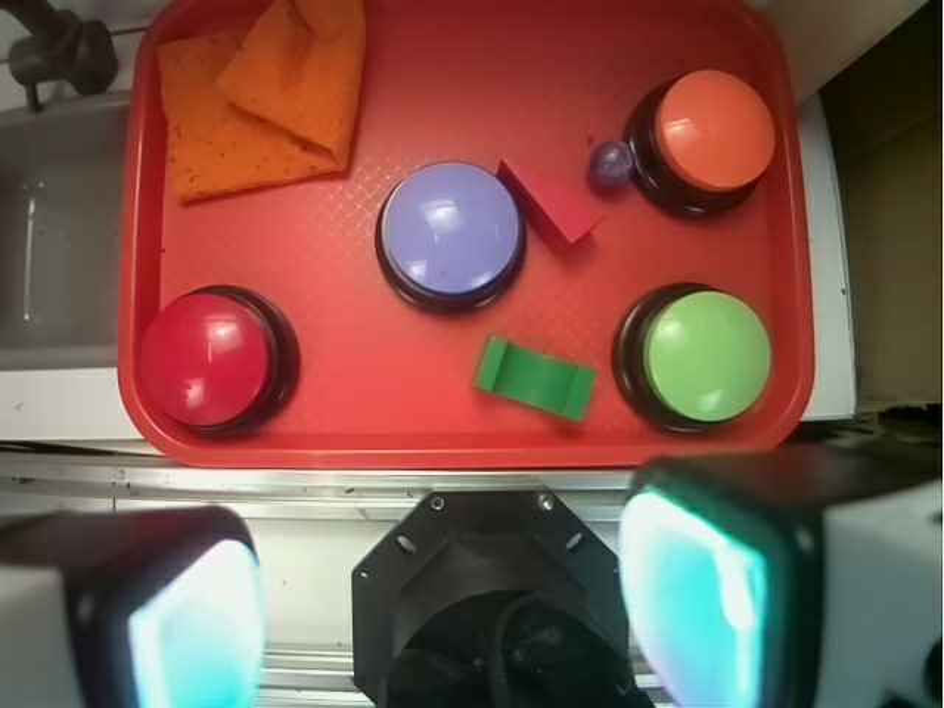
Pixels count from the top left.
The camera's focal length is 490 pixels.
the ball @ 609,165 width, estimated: 2.4cm.
